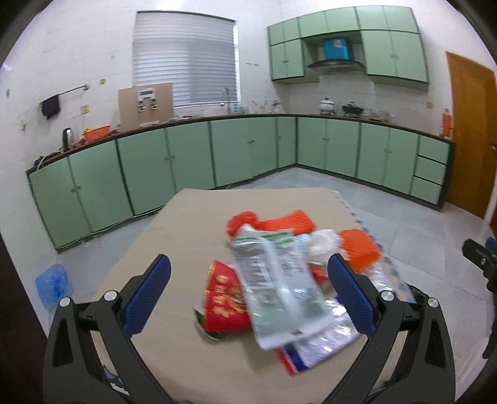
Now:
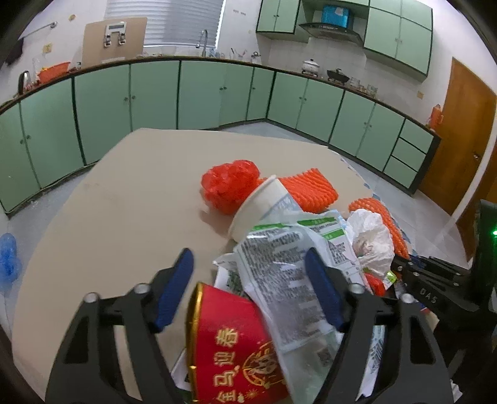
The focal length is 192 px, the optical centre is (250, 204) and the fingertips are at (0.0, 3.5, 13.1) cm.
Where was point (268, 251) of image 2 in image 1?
[243, 250]
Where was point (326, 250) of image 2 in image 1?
[272, 249]
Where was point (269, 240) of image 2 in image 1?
[245, 245]
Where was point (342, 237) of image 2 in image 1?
[292, 243]
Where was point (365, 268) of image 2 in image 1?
[308, 261]
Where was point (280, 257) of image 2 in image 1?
[249, 253]
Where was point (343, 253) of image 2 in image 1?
[289, 251]
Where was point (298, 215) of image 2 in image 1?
[261, 233]
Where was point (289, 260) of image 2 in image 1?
[254, 254]
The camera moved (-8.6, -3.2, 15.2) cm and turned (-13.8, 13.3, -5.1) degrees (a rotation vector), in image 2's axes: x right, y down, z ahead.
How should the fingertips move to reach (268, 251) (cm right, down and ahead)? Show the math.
Match in image 1: (243, 250)
Lens distortion: small
With the camera's turn undone = (243, 250) rotated by (13.8, -13.3, 5.1) degrees = (196, 201)
Disparity in x = 196 - 268 = -72 px
Pixels from centre = 196 - 250 = -54 px
Depth = (focal length · move right - pixels from centre · move ahead) / disparity = (192 · (-8.6) - (-54) · 15.2) / (-72) = (-1651.2 - (-820.8)) / (-72) = -830.4 / (-72) = 11.5 cm
Right of the camera = (x - centre x) · depth / focal length = (268 - 250) · 11.5 / 192 = 1.1 cm
Down from the camera = (y - centre y) · depth / focal length = (251 - 204) · 11.5 / 192 = 2.8 cm
Offset = (right, down, depth) - fingertips = (1.1, 2.8, 11.5) - (0.0, 3.5, 13.1) = (1.1, -0.7, -1.6) cm
Between the fingers? yes
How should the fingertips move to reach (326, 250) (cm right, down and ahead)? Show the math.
Match in image 1: (272, 249)
Lens distortion: small
With the camera's turn undone = (272, 249) rotated by (13.8, -13.3, 5.1) degrees = (225, 202)
Disparity in x = 225 - 326 = -101 px
Pixels from centre = 225 - 250 = -25 px
Depth = (focal length · move right - pixels from centre · move ahead) / disparity = (192 · (-8.6) - (-25) · 15.2) / (-101) = (-1651.2 - (-380)) / (-101) = -1271.2 / (-101) = 12.6 cm
Right of the camera ≈ 5.4 cm
Down from the camera ≈ 3.3 cm
Offset = (right, down, depth) - fingertips = (5.4, 3.3, 12.6) - (0.0, 3.5, 13.1) = (5.4, -0.2, -0.5) cm
Between the fingers? no
